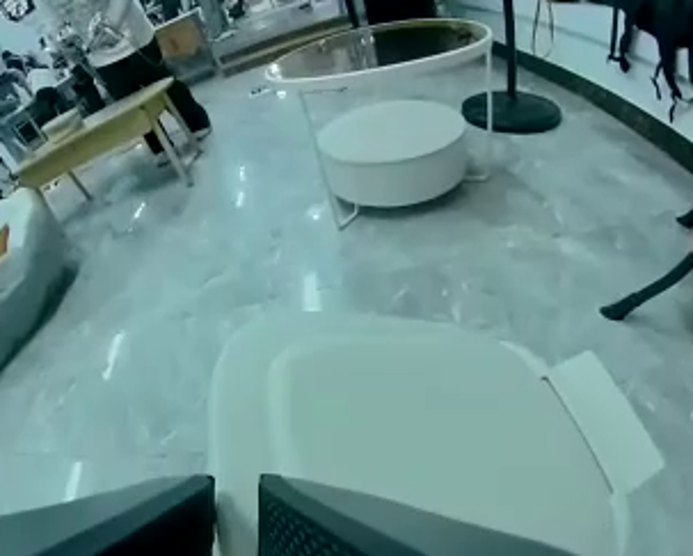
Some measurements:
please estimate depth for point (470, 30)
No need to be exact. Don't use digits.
Eight hundred forty-four millimetres.
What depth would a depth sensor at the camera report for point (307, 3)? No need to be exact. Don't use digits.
Three thousand five hundred fifty millimetres.
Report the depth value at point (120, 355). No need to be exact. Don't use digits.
Eight hundred twenty-four millimetres.
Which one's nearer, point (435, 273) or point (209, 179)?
Point (435, 273).
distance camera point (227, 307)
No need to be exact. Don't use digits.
Eight hundred ninety-eight millimetres.
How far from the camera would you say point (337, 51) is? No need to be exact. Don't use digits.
Nine hundred twenty-eight millimetres.
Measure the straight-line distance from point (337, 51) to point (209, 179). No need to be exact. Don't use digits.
Eight hundred eighty-seven millimetres.
